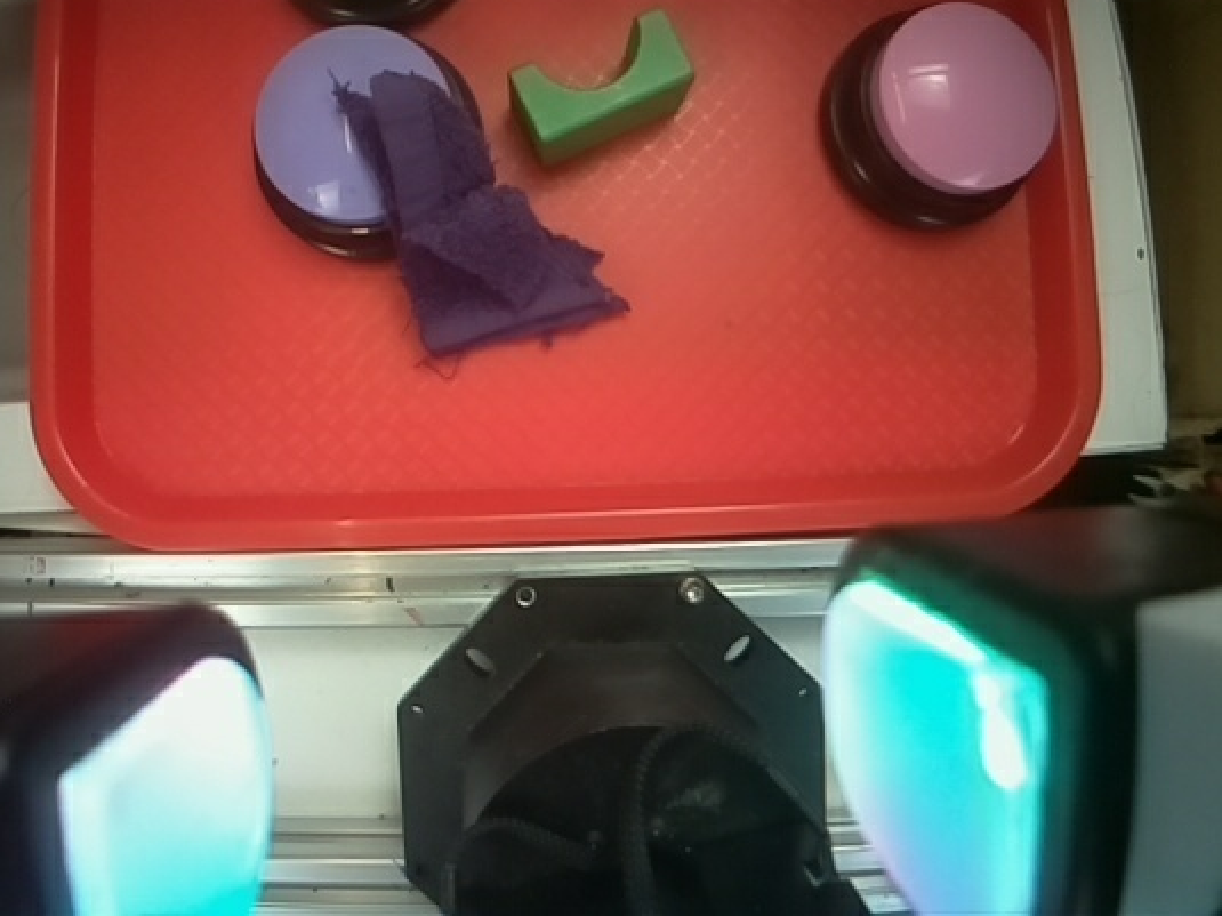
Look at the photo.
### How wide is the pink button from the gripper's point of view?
Something like 6.9 centimetres.

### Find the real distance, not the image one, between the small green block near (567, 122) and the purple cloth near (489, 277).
Straight line: 6.2 centimetres.

